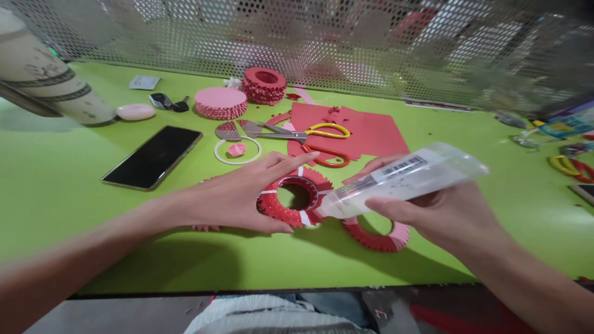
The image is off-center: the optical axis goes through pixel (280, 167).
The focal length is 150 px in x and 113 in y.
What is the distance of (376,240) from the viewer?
8.60 inches

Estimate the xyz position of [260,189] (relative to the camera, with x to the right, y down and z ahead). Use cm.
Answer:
(-2.2, 3.3, 16.4)

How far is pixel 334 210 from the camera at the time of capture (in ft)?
0.547

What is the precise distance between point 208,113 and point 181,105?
8.3 cm

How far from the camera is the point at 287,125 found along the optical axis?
347mm

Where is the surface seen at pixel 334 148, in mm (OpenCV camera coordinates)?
(119, -54, 320)

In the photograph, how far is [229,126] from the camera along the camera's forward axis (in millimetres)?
358

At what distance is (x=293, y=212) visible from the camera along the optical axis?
181mm

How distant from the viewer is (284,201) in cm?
24.2

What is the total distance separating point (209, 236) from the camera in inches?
7.61

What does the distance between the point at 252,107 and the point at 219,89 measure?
87 mm

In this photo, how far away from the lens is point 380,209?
0.391 ft

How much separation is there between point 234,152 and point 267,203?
5.73 inches

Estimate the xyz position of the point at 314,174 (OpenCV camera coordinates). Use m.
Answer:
(0.051, 0.015, 0.219)

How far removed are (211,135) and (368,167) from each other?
0.292 metres

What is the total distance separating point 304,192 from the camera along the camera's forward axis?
0.827ft
